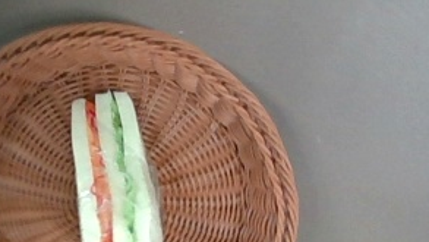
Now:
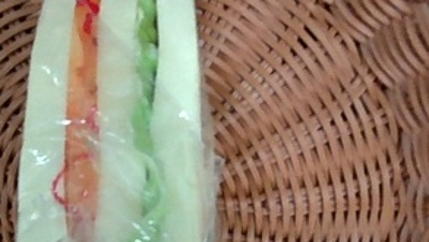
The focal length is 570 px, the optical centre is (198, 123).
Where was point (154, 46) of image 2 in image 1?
[120, 127]
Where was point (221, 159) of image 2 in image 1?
[156, 168]
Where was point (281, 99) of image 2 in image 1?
[179, 137]
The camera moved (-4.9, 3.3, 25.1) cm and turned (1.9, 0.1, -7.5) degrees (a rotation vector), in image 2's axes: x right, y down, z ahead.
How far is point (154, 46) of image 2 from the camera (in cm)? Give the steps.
Match in image 1: (120, 127)
Lens distortion: small
With the camera's turn undone = (120, 127) rotated by (-1.9, -0.1, 7.5) degrees = (118, 136)
Shift in y = 136 − 46 = 90 px
Pixels from centre = 136 − 123 = 13 px
Depth = (focal length × move down − pixels from centre × move ahead) ÷ shift = (570 × 3.3 − 13 × 25.1) ÷ 90 = (1881 − 326.3) ÷ 90 = 1554.7 ÷ 90 = 17.3 cm
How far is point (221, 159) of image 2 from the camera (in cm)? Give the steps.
Match in image 1: (156, 168)
Lens distortion: small
With the camera's turn undone = (156, 168) rotated by (-1.9, -0.1, 7.5) degrees = (148, 181)
Shift in x = 148 − 221 = -73 px
Pixels from centre = 148 − 198 = -50 px
Depth = (focal length × move right − pixels from centre × move ahead) ÷ shift = (570 × (-4.9) − (-50) × 25.1) ÷ (-73) = (-2793 − (-1255)) ÷ (-73) = -1538 ÷ (-73) = 21.1 cm
